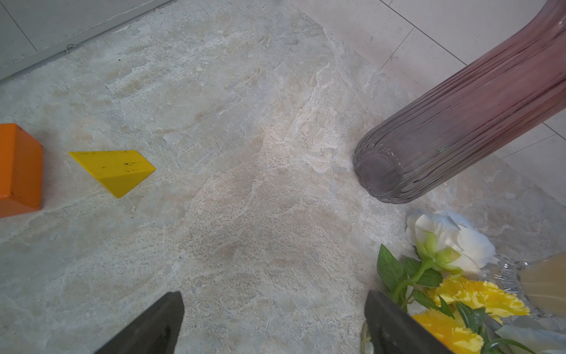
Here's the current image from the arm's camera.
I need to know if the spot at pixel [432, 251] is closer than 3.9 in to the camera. No
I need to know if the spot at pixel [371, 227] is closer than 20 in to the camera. Yes
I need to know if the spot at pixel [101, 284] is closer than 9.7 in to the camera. Yes
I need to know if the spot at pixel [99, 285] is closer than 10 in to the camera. Yes
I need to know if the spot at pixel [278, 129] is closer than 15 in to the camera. Yes
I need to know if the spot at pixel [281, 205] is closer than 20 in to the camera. Yes
